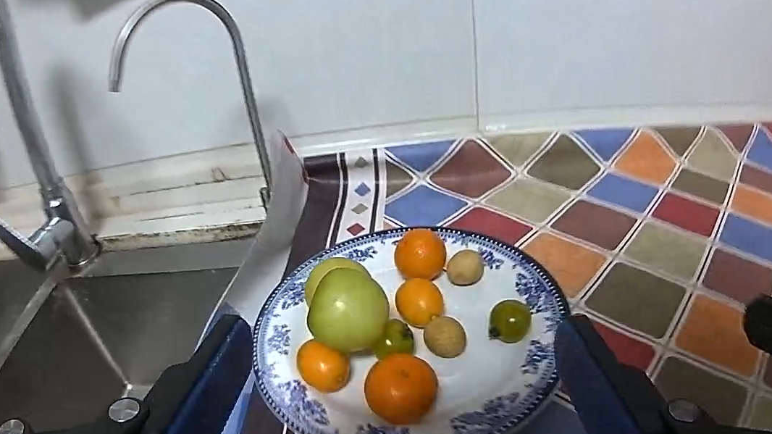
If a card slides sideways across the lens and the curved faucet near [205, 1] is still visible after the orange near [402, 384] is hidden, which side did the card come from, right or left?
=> right
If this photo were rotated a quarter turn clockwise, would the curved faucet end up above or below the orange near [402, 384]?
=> above
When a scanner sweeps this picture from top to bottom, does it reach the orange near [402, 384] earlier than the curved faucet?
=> no
